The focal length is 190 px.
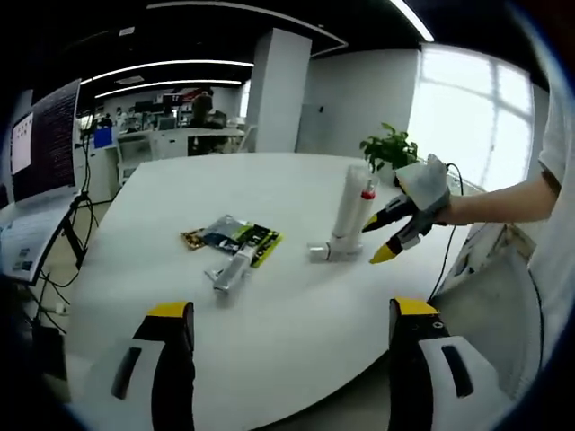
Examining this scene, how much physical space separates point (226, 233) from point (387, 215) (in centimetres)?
33.1

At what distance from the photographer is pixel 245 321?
9.21 inches

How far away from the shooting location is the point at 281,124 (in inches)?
112.23

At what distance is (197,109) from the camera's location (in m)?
3.094

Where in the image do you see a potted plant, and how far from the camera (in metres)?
[391,148], 0.897 metres

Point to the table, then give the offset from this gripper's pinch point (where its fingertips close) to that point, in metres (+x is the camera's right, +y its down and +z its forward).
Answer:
[269, 341], offset (-0.026, 0.118, 0.087)

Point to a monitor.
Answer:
(36, 171)

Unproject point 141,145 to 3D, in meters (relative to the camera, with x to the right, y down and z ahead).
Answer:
(-1.429, -0.660, 1.305)

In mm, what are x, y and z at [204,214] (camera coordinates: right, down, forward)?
(-228, -3, 463)

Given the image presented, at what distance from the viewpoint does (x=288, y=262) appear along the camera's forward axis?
357 mm

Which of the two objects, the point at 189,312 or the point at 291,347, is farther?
the point at 291,347

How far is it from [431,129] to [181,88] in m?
6.358

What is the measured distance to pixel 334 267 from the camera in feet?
1.177

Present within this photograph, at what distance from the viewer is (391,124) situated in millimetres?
2239

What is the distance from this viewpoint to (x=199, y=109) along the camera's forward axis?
10.336ft

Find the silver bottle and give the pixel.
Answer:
[322,251]

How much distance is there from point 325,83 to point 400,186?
10.257 ft

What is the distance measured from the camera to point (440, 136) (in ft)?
5.568

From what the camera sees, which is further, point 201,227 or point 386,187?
point 386,187

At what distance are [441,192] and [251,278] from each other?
326mm

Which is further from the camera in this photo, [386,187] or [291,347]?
[386,187]
